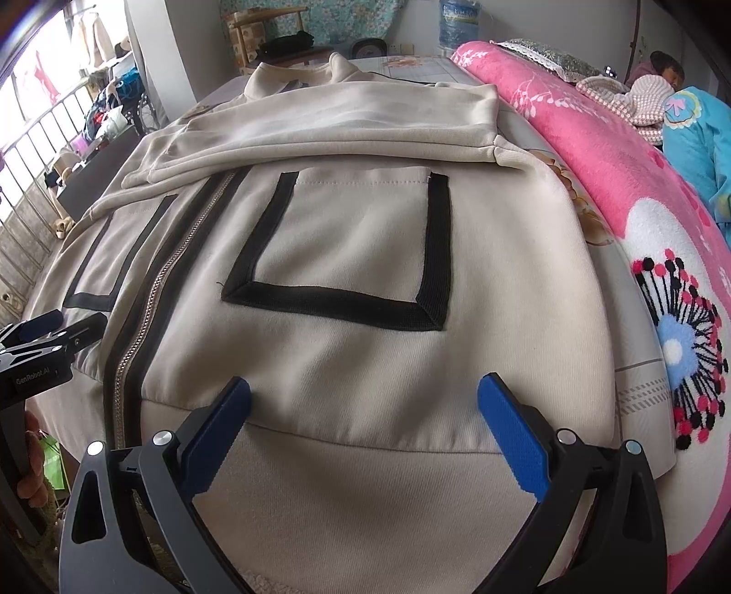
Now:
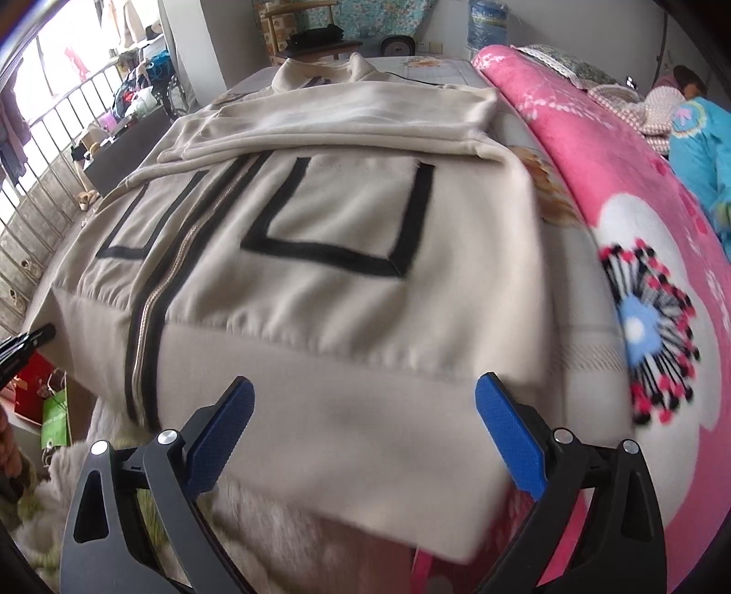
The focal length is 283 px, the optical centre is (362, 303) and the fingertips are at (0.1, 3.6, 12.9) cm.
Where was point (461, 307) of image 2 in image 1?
[513, 360]
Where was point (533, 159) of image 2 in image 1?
[552, 164]
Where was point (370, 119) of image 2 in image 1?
[363, 123]
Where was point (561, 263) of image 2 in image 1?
[608, 290]
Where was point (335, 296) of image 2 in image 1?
[359, 363]
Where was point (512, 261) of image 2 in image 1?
[563, 295]
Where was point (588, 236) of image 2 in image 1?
[620, 250]
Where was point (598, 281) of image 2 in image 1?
[640, 304]
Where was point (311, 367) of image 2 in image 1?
[343, 458]
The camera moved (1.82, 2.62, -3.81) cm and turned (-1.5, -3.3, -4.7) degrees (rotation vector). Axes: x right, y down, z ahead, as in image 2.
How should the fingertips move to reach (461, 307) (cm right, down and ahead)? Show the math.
Same point in image 1: (513, 360)
Lens distortion: too large to triangulate
Estimated depth ≈ 14.5 cm
Right of the camera ≈ 5.3 cm
Down from the camera ≈ 0.2 cm
Offset = (right, down, depth) - fingertips = (5.3, 0.2, 14.5) - (0.1, 3.6, 12.9) = (5.2, -3.4, 1.6) cm
Would the fingertips close on that exact spot? no
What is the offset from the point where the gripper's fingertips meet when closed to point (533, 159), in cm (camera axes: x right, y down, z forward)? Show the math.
Same point in image 1: (552, 164)
Lens distortion: too large to triangulate
Estimated depth ≈ 20.2 cm
Right of the camera ≈ 15.9 cm
Down from the camera ≈ -13.4 cm
Offset = (right, down, depth) - fingertips = (15.9, -13.4, 20.2) - (0.1, 3.6, 12.9) = (15.8, -17.0, 7.3) cm
Would the fingertips close on that exact spot? no
